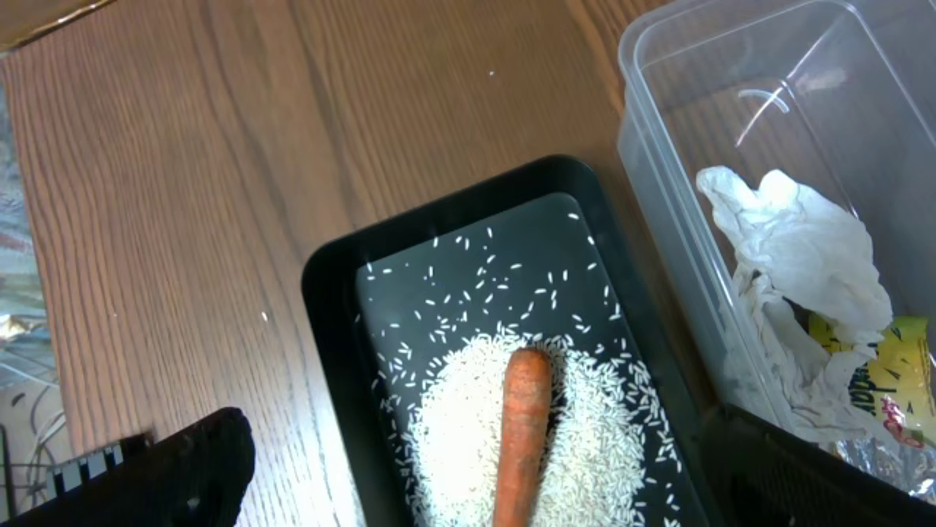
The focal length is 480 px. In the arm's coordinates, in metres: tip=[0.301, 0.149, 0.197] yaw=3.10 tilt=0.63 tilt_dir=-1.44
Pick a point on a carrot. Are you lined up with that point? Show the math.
Carrot: pixel (522, 426)
Spot straight below the gripper: (508, 375)
Offset right in the image: about 0.008 m
Offset up in the image: about -0.028 m
Image right, in the arm's axes = (cos(yaw), sin(yaw)) = (cos(3.10), sin(3.10)) = (-0.999, 0.042)
Image up, in the arm's axes = (-sin(yaw), cos(yaw)) = (-0.042, -0.999)
Move = offset right * image right + offset up * image up = 0.008 * (-0.999, 0.042) + (-0.028) * (-0.042, -0.999) = (-0.007, 0.028) m
Target = tip + move = (0.301, 0.149) + (-0.007, 0.028) = (0.294, 0.177) m
Length of the move = sqrt((-0.007)^2 + 0.028^2) = 0.029 m
Lined up (within 0.02 m)? 0.029 >= 0.02, so no
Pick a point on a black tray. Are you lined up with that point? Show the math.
Black tray: pixel (329, 278)
Spot straight below the gripper: (508, 375)
Offset right in the image: about -0.114 m
Offset up in the image: about 0.057 m
Image right, in the arm's axes = (cos(yaw), sin(yaw)) = (cos(3.10), sin(3.10)) = (-0.999, 0.042)
Image up, in the arm's axes = (-sin(yaw), cos(yaw)) = (-0.042, -0.999)
Move = offset right * image right + offset up * image up = -0.114 * (-0.999, 0.042) + 0.057 * (-0.042, -0.999) = (0.111, -0.062) m
Target = tip + move = (0.301, 0.149) + (0.111, -0.062) = (0.412, 0.087) m
Length of the move = sqrt(0.111^2 + (-0.062)^2) = 0.127 m
Lined up (within 0.02 m)? 0.127 >= 0.02, so no
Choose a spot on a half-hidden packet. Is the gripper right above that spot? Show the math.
Half-hidden packet: pixel (892, 382)
Spot straight below the gripper: (508, 375)
Offset right in the image: about 0.207 m
Offset up in the image: about 0.000 m
Image right, in the arm's axes = (cos(yaw), sin(yaw)) = (cos(3.10), sin(3.10)) = (-0.999, 0.042)
Image up, in the arm's axes = (-sin(yaw), cos(yaw)) = (-0.042, -0.999)
Move = offset right * image right + offset up * image up = 0.207 * (-0.999, 0.042) + 0.000 * (-0.042, -0.999) = (-0.207, 0.009) m
Target = tip + move = (0.301, 0.149) + (-0.207, 0.009) = (0.094, 0.158) m
Length of the move = sqrt((-0.207)^2 + 0.009^2) = 0.207 m
Lined up (within 0.02 m)? 0.207 >= 0.02, so no
